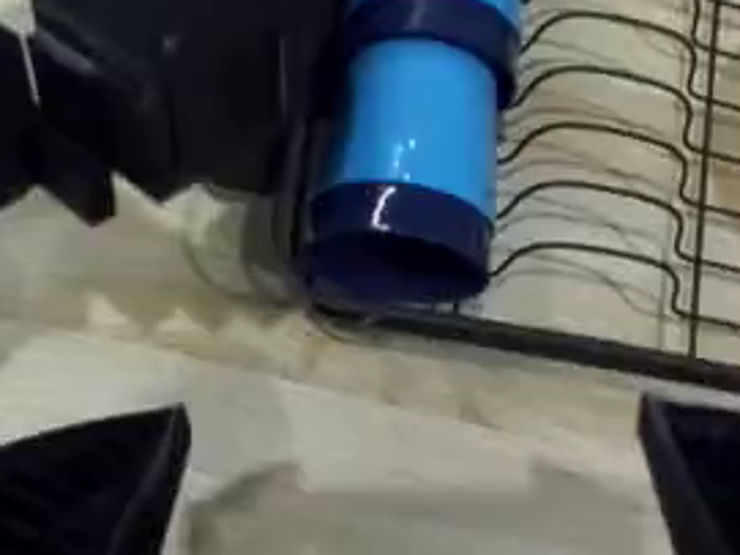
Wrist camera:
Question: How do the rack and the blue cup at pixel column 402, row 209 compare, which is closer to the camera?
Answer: the blue cup

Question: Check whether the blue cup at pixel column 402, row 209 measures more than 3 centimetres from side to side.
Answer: yes

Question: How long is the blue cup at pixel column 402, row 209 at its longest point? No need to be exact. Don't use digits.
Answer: ten centimetres

